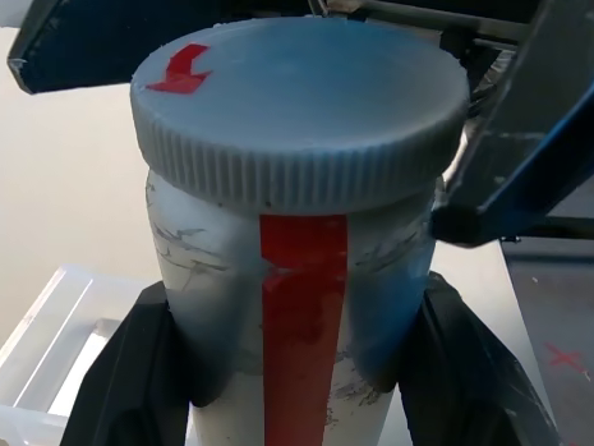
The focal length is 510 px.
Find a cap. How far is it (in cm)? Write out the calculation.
Pixel: (267, 115)
Edges: (133, 116), (464, 116)
Size in the image = 464 - 133 = 331 px
True size: about 4.7 cm
Depth = focal length * true size / size in the image = 510 * 4.7 / 331 = 7.2 cm
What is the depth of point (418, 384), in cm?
9.6
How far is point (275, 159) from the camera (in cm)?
6.3
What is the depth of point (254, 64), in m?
0.081
